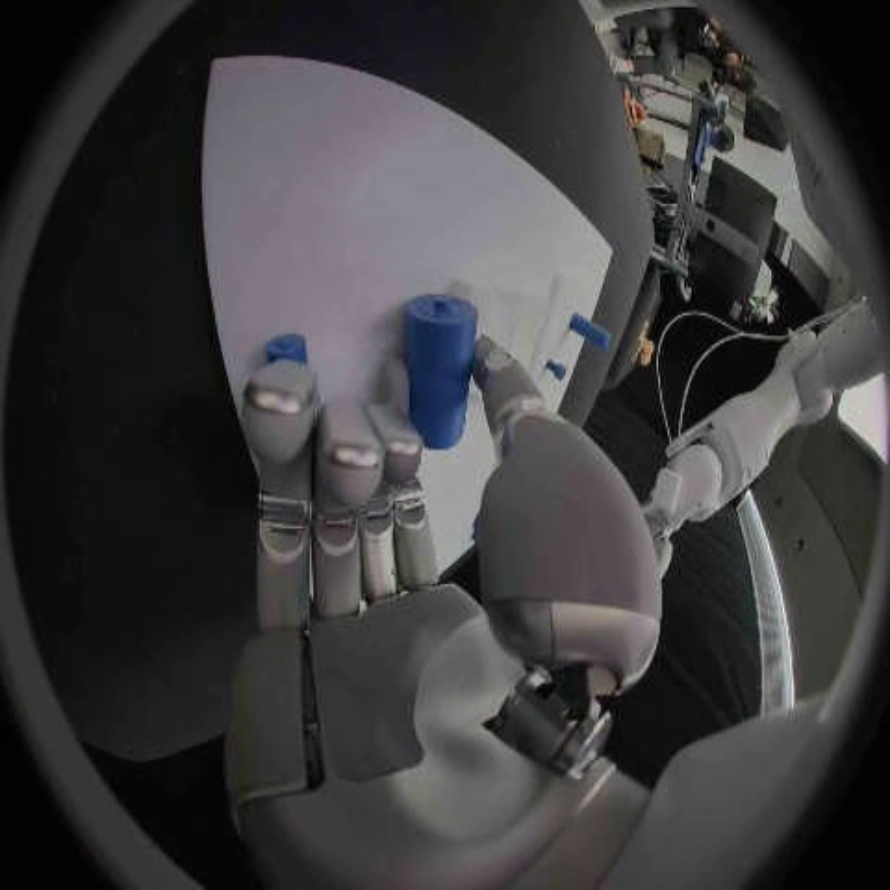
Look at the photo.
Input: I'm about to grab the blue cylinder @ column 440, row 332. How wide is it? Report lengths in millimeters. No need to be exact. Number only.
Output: 28
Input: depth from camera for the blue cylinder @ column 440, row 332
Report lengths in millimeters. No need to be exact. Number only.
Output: 99
